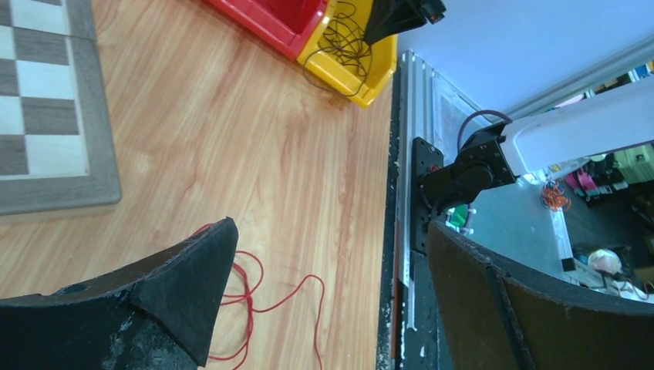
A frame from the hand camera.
Q1. How far away from the viewer does the surface at column 362, row 187 sit?
A1. 0.455 metres, roughly.

Q2. Who's closer to the camera, the surface at column 126, row 115 or the surface at column 291, row 146?
A2. Closer: the surface at column 126, row 115

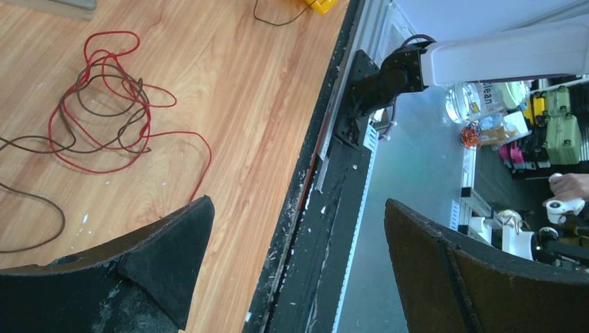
Q3. How far away from the viewer does the surface at column 66, row 22 sit?
A3. 0.289 metres, roughly.

Q4. Who's closer to the camera, the surface at column 346, row 293 or the surface at column 569, row 90?
A4. Closer: the surface at column 346, row 293

